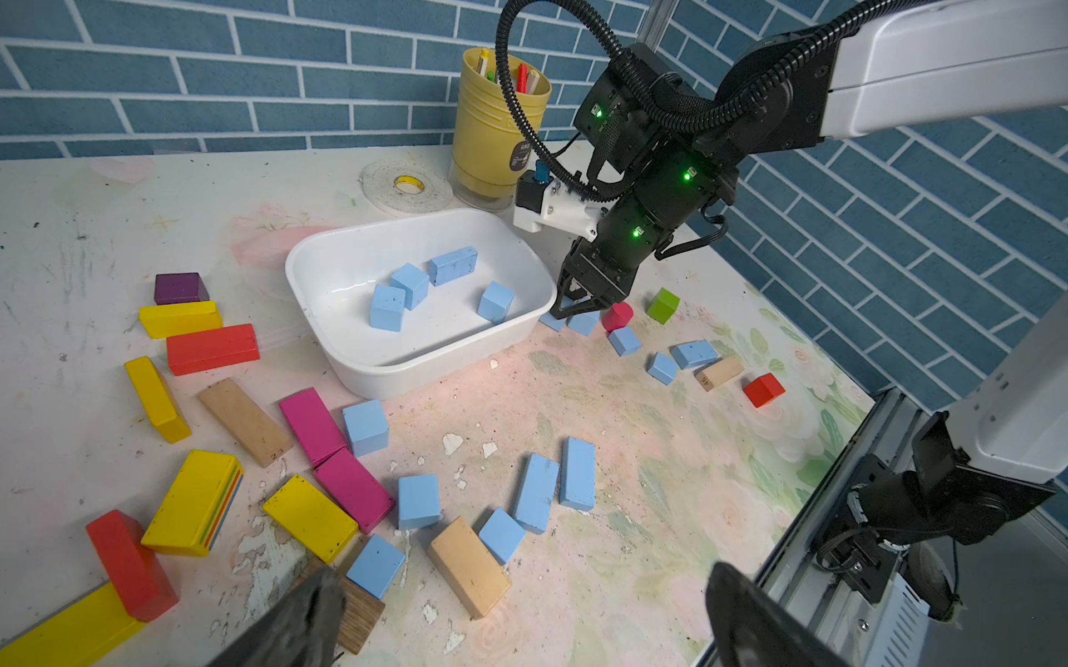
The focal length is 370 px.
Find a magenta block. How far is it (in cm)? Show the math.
Position in the image: (317, 432)
Endpoints: (295, 394), (330, 455)
Span in pixels = sqrt((330 - 295)**2 + (455 - 394)**2) = 70 px
Real span ~ 5.9 cm
Distance from the camera = focal length * real span / span in pixels = 370 * 5.9 / 70 = 31.2 cm
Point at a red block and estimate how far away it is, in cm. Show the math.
Position in the image: (131, 563)
Endpoints: (106, 514), (158, 616)
Span in pixels = sqrt((158 - 106)**2 + (616 - 514)**2) = 114 px
Real span ~ 6.5 cm
Distance from the camera = focal length * real span / span in pixels = 370 * 6.5 / 114 = 21.1 cm
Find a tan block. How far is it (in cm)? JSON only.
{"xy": [473, 573], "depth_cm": 26.3}
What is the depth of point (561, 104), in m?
0.744
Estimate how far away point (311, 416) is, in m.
0.305
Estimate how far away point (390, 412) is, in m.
0.341
